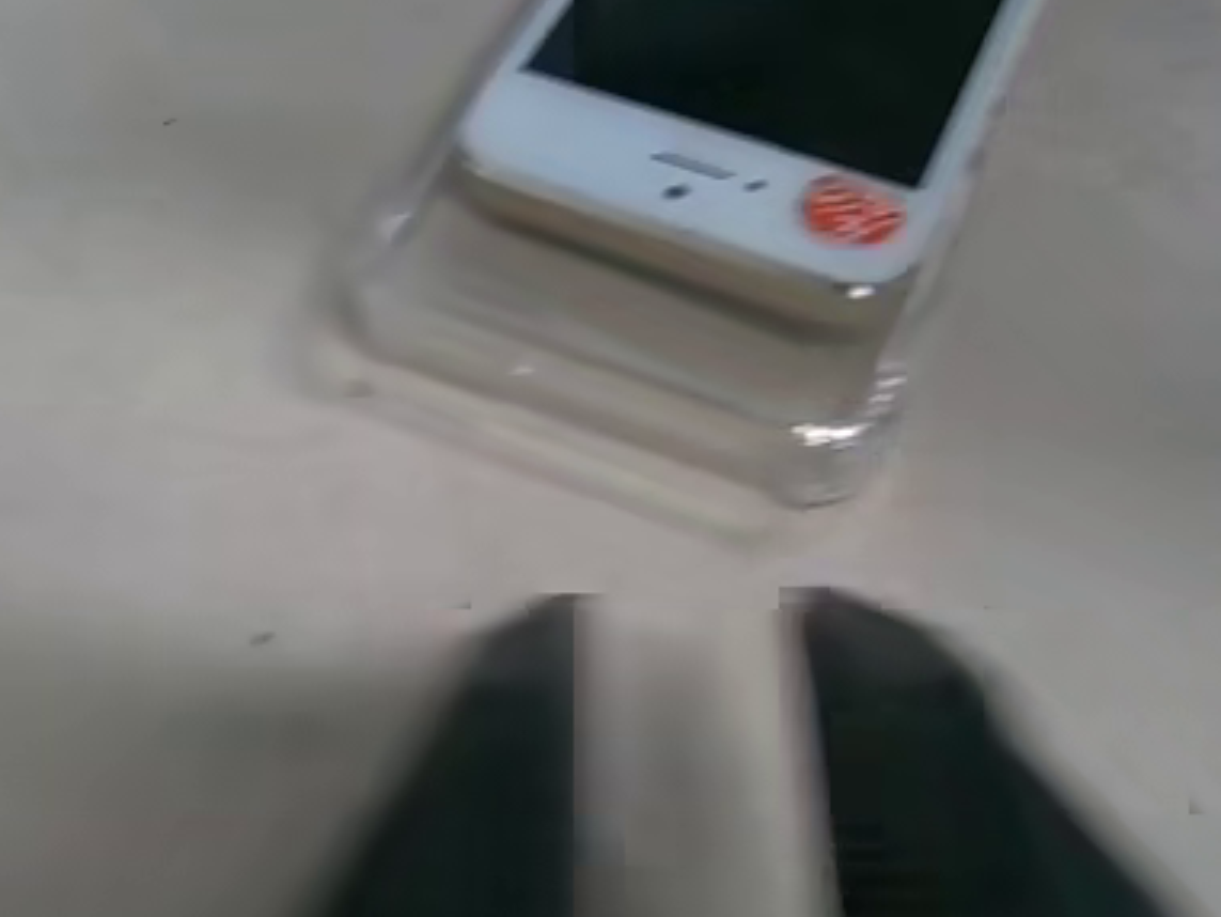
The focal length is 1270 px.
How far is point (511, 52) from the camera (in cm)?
15.2
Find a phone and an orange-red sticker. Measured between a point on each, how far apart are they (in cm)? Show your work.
Phone: at (748, 94), depth ≈ 14.9 cm
Orange-red sticker: at (847, 213), depth ≈ 14.1 cm
Gap in the image plane ≈ 1.9 cm
Depth gap = 14.9 - 14.1 = 0.8 cm
Straight-line distance = sqrt(gap in the image plane^2 + depth gap^2) = sqrt(1.9^2 + 0.8^2) = 2.1 cm
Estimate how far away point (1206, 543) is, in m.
0.135
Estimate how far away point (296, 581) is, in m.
0.123
